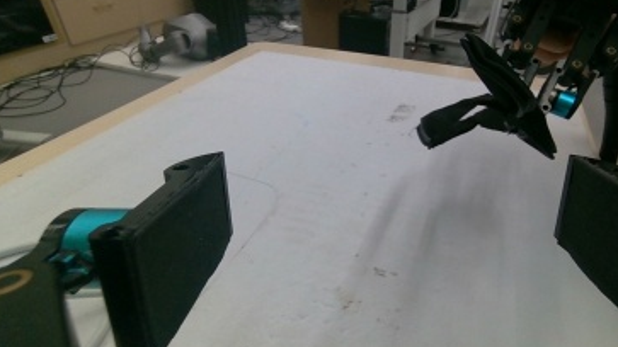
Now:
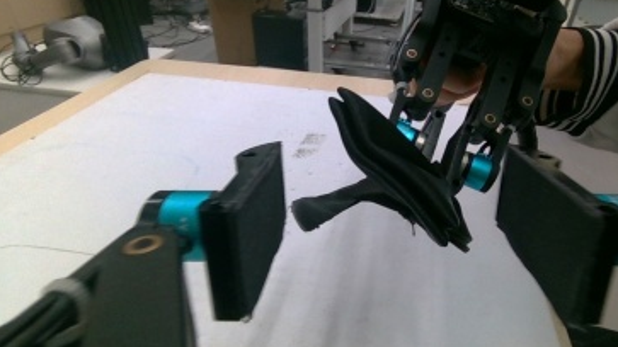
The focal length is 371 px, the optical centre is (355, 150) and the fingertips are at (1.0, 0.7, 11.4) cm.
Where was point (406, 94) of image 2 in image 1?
[511, 48]
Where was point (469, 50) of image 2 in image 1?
[565, 15]
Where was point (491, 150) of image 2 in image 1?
[577, 89]
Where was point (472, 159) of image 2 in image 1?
[559, 93]
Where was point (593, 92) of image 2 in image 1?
out of view
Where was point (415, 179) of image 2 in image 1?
[519, 83]
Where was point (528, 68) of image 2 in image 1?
[614, 26]
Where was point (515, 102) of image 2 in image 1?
[600, 53]
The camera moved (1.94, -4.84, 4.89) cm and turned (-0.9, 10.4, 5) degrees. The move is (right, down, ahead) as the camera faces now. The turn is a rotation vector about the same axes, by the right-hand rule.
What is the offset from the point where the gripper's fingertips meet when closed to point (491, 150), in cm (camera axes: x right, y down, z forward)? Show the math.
In image 1: (577, 89)
Lens distortion: small
Corrected for the turn = (577, 89) rotated by (0.9, -10.4, -5) degrees = (489, 73)
Disparity in y = 73 - 150 = -77 px
Pixels from centre = 73 - 150 = -77 px
Depth = (focal length * move down - pixels from centre * move ahead) / disparity = (371 * (-4.84) - (-77) * 4.89) / (-77) = (-1795.64 - (-376.53)) / (-77) = -1419.11 / (-77) = 18.4 cm
Right of the camera = (x - centre x) * depth / focal length = (491 - 355) * 18.4 / 371 = 6.7 cm
Down from the camera = (y - centre y) * depth / focal length = (150 - 150) * 18.4 / 371 = 0.0 cm
Offset = (right, down, depth) - fingertips = (6.7, 0.0, 18.4) - (1.0, 0.7, 11.4) = (5.7, -0.7, 7.0) cm
If I closed now, would that point be between the fingertips? no
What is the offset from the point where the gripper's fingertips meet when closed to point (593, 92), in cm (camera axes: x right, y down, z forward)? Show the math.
In image 1: out of view, so can't triangulate
Depth ≈ 24.4 cm
Right of the camera ≈ 15.8 cm
Down from the camera ≈ -3.9 cm
Offset = (right, down, depth) - fingertips = (15.8, -3.9, 24.4) - (1.0, 0.7, 11.4) = (14.8, -4.6, 13.0) cm
If I closed now, would that point be between the fingertips? no
